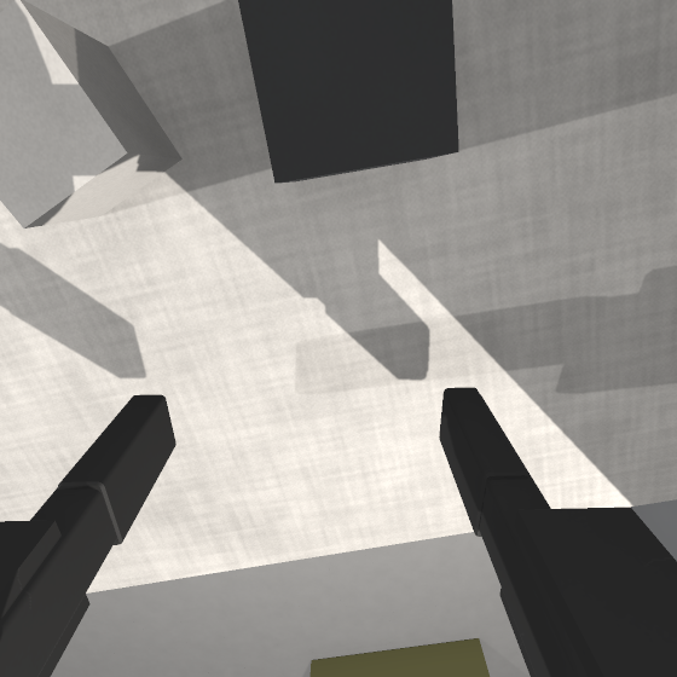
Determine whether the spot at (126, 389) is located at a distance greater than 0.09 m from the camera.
yes
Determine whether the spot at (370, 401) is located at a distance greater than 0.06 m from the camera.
yes
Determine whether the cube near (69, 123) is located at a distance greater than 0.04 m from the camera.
yes
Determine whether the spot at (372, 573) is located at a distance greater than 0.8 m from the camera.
yes
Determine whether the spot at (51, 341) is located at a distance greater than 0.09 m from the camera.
yes
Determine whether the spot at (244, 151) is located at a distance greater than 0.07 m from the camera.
yes
